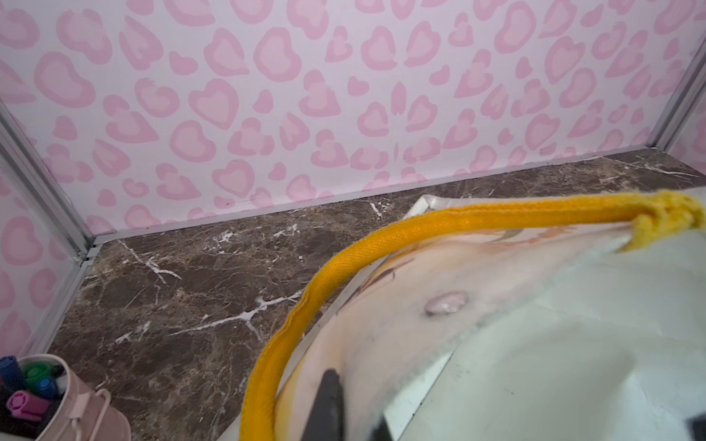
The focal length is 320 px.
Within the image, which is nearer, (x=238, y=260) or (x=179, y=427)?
(x=179, y=427)

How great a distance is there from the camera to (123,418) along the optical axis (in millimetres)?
350

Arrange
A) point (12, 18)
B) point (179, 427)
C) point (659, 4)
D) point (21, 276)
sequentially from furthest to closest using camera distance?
1. point (659, 4)
2. point (21, 276)
3. point (12, 18)
4. point (179, 427)

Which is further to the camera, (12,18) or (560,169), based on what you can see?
(560,169)

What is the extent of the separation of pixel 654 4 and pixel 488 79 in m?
0.298

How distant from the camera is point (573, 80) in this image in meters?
0.604

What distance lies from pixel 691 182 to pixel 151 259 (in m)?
0.967

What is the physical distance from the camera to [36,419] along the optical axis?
0.252 metres

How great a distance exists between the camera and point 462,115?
0.602 meters

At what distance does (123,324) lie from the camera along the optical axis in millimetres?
440

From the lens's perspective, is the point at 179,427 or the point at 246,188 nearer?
the point at 179,427

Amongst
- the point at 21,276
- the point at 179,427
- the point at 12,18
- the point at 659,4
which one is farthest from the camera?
the point at 659,4

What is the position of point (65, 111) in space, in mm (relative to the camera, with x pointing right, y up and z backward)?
(-425, 152, -458)

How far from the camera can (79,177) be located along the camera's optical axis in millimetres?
522

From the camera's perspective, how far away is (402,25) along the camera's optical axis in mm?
486

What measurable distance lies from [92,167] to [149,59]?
0.208 metres

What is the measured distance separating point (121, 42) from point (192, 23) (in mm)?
100

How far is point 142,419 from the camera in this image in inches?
14.07

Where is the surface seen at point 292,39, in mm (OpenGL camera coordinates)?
(-91, 253, -465)

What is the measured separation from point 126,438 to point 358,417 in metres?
0.390

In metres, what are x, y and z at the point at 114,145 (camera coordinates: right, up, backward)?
(-0.383, 0.113, -0.504)

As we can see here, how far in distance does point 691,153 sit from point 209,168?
978 millimetres

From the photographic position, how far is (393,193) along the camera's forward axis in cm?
61.9
